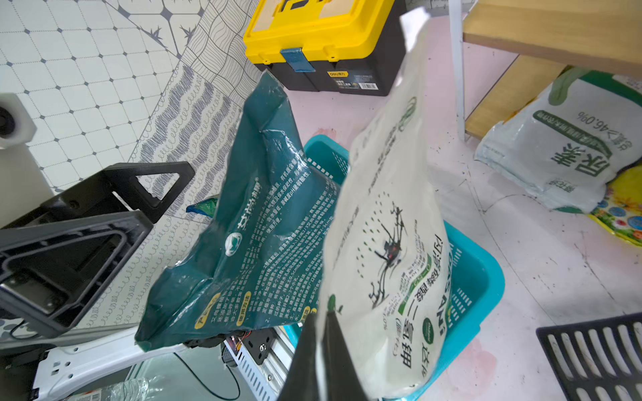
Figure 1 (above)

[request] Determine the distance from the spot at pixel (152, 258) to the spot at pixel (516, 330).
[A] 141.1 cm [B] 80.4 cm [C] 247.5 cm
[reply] [B]
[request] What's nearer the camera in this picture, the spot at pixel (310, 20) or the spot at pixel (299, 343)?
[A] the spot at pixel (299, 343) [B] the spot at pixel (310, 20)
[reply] [A]
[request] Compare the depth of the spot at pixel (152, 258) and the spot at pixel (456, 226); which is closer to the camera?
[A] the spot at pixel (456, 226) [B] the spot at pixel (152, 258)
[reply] [A]
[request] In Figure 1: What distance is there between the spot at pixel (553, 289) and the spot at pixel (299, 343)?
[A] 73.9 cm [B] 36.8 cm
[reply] [B]
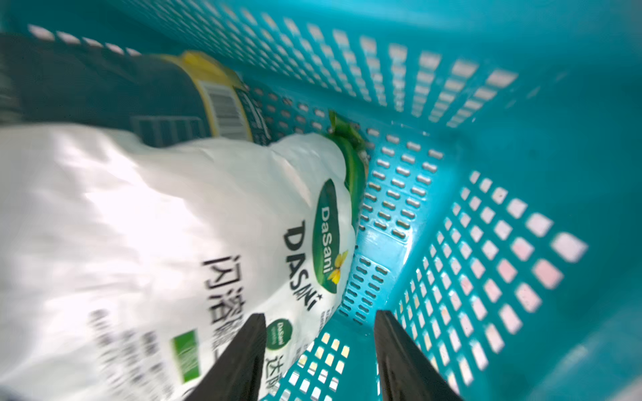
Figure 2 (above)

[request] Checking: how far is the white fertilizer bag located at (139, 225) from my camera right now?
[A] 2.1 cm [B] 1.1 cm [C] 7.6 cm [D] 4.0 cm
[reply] [C]
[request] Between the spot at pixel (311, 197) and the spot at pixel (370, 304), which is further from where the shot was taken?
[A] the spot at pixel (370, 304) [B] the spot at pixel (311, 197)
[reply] [A]
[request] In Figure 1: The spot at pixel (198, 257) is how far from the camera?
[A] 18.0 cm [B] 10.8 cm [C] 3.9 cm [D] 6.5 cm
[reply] [A]
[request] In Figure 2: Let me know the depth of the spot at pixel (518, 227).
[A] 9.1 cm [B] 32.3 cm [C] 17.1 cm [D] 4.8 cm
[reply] [A]
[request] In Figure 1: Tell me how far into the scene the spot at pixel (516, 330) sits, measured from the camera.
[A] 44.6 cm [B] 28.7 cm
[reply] [B]
